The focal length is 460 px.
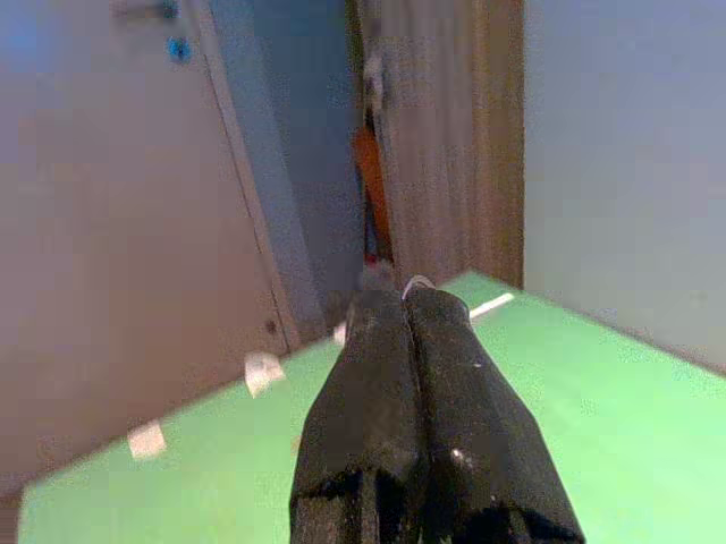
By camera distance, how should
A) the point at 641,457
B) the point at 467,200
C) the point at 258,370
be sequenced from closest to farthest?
the point at 641,457
the point at 258,370
the point at 467,200

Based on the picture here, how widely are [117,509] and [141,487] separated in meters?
0.024

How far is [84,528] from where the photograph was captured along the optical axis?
408 mm

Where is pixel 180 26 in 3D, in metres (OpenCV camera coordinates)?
(-0.368, -0.484, 0.910)

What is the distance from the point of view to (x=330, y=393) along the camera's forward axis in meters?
0.066

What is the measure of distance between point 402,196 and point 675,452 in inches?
29.62

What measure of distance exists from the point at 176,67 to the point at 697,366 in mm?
998

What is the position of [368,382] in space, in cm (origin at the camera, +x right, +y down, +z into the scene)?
(0.0, 1.6, 6.5)

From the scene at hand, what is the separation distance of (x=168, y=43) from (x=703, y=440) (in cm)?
103.8

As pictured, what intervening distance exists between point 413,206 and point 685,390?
2.173ft

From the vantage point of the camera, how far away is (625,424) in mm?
392

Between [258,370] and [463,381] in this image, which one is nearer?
[463,381]

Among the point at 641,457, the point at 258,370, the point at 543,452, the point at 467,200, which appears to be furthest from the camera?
the point at 467,200

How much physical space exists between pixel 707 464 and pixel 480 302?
11.17 inches

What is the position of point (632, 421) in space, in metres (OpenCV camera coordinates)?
(0.227, 0.128, 0.394)

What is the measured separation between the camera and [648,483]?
13.53 inches

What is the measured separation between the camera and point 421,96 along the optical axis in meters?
0.847

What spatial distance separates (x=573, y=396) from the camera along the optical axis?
0.428 m

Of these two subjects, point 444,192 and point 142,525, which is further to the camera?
point 444,192

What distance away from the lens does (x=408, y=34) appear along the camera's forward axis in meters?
0.819

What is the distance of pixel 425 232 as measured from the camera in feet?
3.258

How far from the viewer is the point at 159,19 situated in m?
0.886

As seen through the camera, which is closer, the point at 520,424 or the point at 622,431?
the point at 520,424
